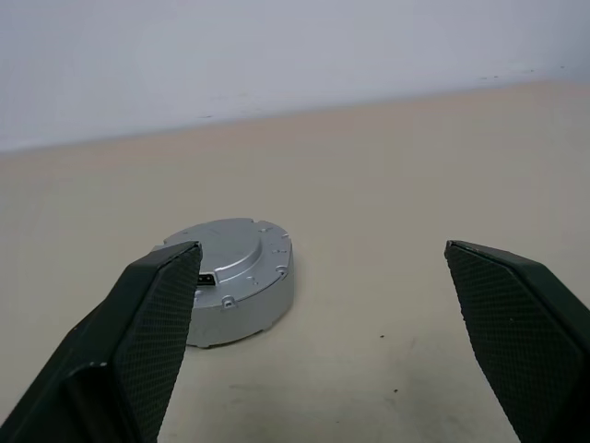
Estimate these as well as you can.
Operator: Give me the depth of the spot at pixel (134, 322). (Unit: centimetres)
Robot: Its depth is about 6.1 centimetres.
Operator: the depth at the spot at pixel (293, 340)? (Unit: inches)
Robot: Looks like 7.2 inches.
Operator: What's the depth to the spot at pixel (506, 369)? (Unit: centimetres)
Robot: It's 7.5 centimetres away.
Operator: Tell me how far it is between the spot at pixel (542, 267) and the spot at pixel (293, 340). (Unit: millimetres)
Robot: It's about 130 millimetres.
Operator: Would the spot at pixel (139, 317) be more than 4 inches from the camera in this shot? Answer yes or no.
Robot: No
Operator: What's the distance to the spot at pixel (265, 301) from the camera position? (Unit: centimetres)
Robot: I'd estimate 18.2 centimetres.
